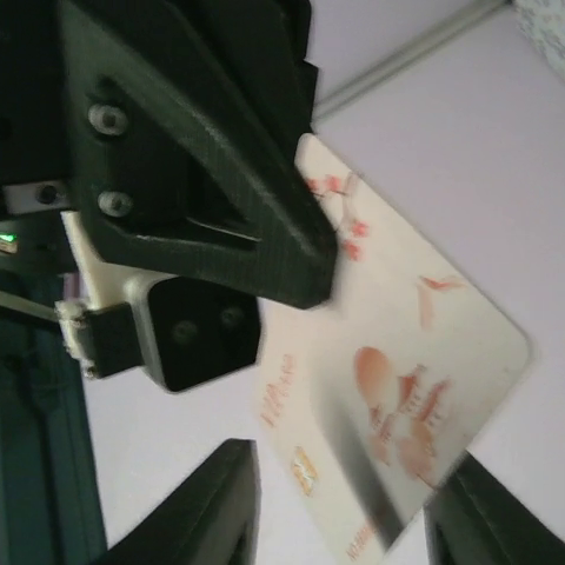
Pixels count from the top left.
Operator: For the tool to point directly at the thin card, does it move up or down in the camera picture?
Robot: up
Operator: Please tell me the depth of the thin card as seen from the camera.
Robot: 83 mm
